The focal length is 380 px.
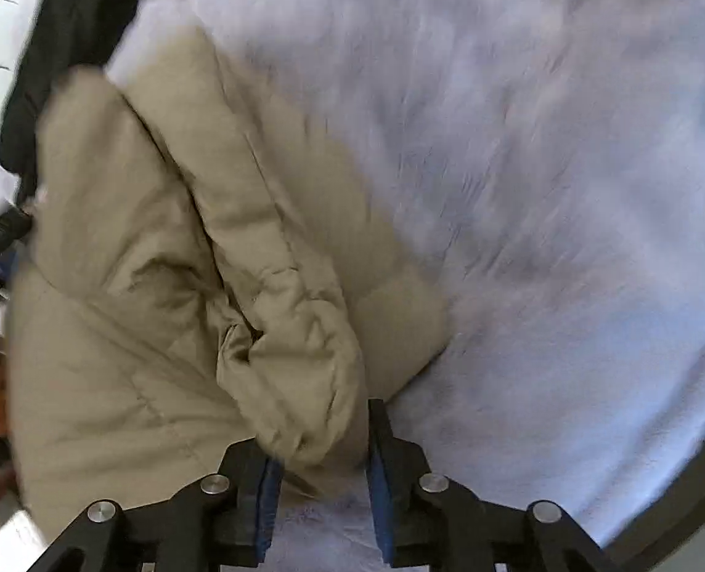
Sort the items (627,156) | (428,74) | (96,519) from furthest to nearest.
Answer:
(428,74) > (627,156) > (96,519)

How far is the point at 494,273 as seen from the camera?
0.161m

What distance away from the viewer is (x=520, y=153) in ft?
0.511

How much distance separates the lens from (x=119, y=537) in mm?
55

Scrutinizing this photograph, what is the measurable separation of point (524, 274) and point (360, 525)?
0.431 feet

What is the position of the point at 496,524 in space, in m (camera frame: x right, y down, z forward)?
(0.032, 0.050, 0.066)

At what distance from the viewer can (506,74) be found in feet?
0.520

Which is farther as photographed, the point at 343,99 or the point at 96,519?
the point at 343,99

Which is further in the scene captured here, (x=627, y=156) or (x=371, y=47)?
(x=371, y=47)

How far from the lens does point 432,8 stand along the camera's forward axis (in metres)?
0.161

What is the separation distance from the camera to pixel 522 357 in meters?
0.154

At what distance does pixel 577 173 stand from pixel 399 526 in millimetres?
156

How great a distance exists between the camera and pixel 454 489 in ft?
0.242

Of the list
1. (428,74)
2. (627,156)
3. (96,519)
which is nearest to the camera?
(96,519)

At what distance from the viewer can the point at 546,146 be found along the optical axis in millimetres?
151

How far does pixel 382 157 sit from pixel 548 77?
0.323 feet

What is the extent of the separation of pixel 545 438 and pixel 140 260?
7.16 inches

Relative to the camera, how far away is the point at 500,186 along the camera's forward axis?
160mm

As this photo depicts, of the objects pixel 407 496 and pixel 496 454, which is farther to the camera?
pixel 496 454

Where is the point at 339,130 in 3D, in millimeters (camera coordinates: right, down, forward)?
(-6, -84, 191)

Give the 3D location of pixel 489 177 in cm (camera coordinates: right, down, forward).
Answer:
(6.3, -5.1, 16.2)

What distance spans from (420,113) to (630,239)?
0.381 ft

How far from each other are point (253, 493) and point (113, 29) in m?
0.516
